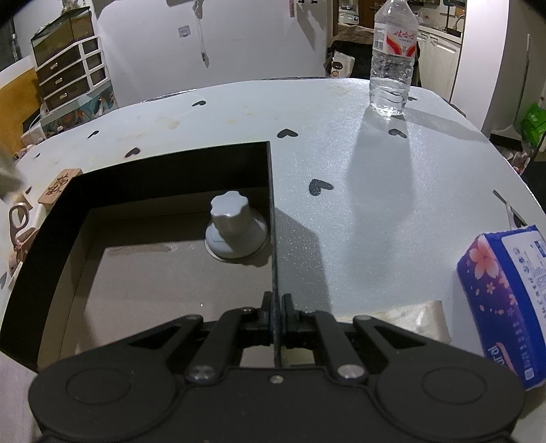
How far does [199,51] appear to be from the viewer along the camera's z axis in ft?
3.043

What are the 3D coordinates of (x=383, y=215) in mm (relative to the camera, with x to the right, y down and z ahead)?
(95, -19, 217)

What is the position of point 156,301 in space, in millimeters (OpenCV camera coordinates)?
(-93, 49, 173)

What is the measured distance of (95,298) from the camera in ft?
0.570

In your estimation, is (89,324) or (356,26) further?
(356,26)

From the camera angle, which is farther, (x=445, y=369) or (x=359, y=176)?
(x=359, y=176)

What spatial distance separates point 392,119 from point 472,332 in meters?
0.328

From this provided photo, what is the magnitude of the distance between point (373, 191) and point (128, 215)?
24.5cm

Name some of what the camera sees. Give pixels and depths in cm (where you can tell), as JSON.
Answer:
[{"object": "crumpled clear wrapper", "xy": [410, 320]}, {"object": "blue tissue pack", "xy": [505, 296]}, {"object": "white table", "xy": [375, 204], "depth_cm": 22.5}, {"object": "water bottle", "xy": [392, 65]}, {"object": "carved wooden tile", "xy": [60, 186]}, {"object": "black box", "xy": [272, 218]}]

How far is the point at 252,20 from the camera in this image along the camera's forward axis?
0.827 metres

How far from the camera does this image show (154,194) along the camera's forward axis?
0.207 meters

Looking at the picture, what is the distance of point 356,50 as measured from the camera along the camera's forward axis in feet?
2.858

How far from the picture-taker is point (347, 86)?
0.438m

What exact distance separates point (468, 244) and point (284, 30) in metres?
1.176

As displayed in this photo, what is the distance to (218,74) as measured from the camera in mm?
1028

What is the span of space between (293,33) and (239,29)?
0.249m

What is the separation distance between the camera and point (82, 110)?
0.784 m

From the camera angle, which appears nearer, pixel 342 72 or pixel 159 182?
pixel 159 182
